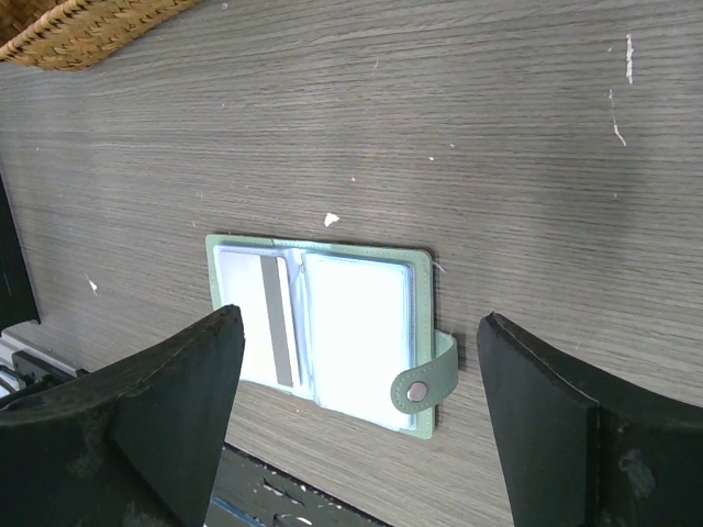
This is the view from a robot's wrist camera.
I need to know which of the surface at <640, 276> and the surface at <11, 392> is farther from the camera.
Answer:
the surface at <11, 392>
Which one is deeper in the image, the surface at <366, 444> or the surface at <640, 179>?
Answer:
the surface at <366, 444>
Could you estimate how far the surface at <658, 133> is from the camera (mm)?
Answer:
167 mm
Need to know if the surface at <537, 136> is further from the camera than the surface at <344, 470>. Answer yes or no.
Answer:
no
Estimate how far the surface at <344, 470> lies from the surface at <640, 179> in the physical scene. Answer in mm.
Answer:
243 mm
